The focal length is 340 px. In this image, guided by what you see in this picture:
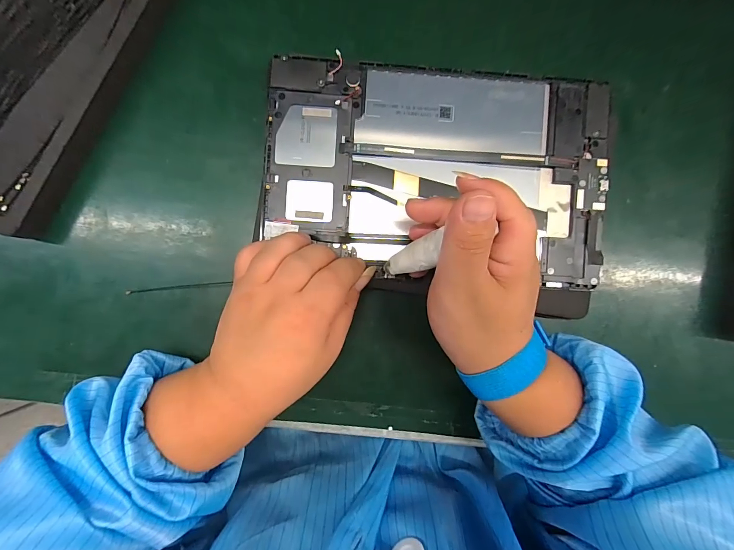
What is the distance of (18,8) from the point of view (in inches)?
9.00

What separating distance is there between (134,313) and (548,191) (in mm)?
319

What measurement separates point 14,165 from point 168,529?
0.852ft

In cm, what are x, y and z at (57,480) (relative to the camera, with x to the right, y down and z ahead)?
(-15.5, 10.3, 16.9)

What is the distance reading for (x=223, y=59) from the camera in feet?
0.822

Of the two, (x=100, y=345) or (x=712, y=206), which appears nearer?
(x=100, y=345)

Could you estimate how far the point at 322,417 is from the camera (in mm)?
261

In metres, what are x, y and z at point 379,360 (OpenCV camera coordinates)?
(0.010, 0.066, 0.262)

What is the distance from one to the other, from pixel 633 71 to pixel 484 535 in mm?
361

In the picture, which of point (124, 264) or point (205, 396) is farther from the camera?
point (124, 264)

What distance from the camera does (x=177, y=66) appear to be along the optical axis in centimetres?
24.5

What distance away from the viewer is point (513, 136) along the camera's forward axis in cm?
24.0

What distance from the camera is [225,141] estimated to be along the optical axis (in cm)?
25.4

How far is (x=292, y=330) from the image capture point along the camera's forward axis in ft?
0.604

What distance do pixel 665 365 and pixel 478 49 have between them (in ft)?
0.965

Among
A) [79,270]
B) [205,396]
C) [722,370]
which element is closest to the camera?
[205,396]

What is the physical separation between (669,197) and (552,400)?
0.219 metres

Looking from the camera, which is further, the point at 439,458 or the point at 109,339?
the point at 439,458

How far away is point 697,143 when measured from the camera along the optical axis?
27.3 cm

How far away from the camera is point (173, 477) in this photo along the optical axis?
18.5cm

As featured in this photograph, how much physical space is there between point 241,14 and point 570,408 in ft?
1.133

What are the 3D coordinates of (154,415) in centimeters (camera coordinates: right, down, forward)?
(-11.9, 7.9, 18.9)

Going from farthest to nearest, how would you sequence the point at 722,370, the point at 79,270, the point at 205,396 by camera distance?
the point at 722,370 → the point at 79,270 → the point at 205,396
